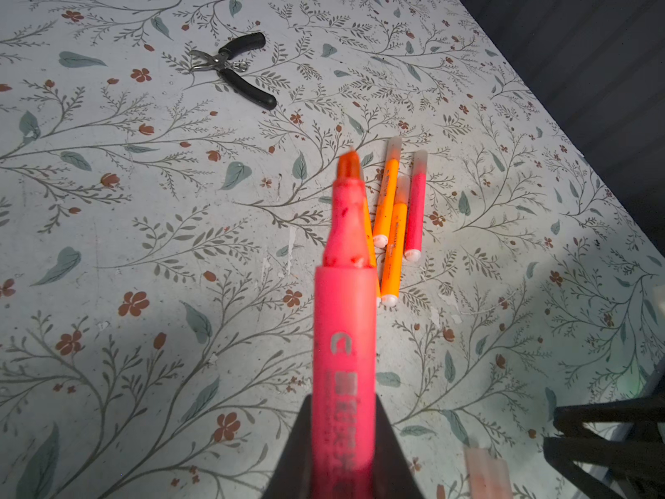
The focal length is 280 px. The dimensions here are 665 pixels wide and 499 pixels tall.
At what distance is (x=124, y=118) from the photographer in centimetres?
23.9

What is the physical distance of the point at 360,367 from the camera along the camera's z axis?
6.5 cm

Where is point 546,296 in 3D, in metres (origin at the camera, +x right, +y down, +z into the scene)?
(0.239, 0.049, 0.306)

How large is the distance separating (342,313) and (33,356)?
0.665ft

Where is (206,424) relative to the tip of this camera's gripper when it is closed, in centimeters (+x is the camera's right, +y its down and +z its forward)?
(-7.9, 5.0, 8.0)

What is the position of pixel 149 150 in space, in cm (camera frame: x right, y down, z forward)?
(-15.0, -7.6, 23.4)

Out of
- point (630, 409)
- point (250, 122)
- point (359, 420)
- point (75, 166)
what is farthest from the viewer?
point (250, 122)

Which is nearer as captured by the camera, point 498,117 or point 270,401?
point 270,401

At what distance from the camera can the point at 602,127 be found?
48.1 centimetres

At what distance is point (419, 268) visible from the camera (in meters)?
0.27

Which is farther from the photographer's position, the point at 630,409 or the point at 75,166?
the point at 75,166

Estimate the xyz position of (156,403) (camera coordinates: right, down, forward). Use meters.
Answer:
(-0.106, 0.087, 0.171)

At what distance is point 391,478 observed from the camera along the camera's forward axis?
0.200ft

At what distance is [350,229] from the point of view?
6.9 centimetres

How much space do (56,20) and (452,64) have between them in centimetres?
48.9

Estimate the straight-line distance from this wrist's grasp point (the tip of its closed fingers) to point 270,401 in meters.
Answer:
0.11

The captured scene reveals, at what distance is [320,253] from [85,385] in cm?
16.9

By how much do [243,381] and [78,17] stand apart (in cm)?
34.1

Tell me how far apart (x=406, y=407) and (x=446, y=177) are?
242 mm

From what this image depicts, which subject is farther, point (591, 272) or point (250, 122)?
point (591, 272)

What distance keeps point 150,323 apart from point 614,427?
0.42m

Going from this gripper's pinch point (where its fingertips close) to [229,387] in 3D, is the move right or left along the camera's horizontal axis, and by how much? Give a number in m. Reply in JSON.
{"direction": "left", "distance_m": 0.069}

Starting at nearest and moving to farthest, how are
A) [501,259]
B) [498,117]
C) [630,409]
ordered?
[630,409] < [501,259] < [498,117]

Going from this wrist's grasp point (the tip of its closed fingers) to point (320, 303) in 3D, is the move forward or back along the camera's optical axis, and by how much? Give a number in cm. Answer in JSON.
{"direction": "back", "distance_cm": 2.7}

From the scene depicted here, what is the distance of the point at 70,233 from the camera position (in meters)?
0.19

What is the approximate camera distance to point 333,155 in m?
0.29

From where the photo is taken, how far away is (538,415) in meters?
0.24
